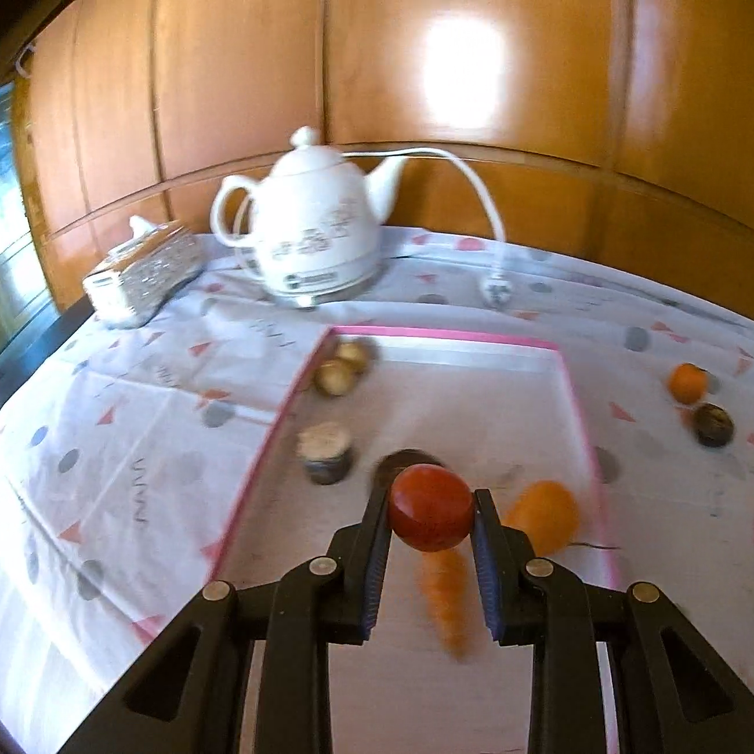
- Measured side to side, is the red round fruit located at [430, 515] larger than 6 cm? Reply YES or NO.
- NO
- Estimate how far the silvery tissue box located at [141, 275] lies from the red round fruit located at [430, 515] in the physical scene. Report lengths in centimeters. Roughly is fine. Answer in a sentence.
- The direct distance between the red round fruit located at [430, 515] and the silvery tissue box located at [141, 275] works out to 49 cm.
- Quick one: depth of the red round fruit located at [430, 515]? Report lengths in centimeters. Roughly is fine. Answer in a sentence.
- The z-distance from the camera to the red round fruit located at [430, 515] is 10 cm.
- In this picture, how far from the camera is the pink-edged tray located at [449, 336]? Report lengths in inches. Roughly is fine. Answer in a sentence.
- The distance between the lens and the pink-edged tray located at [449, 336] is 11 in.
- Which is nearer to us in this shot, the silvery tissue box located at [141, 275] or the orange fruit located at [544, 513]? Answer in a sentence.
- Out of the silvery tissue box located at [141, 275] and the orange fruit located at [544, 513], closest to the camera is the orange fruit.
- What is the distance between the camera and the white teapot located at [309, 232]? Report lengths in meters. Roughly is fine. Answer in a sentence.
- The z-distance from the camera to the white teapot located at [309, 232] is 0.31 m.
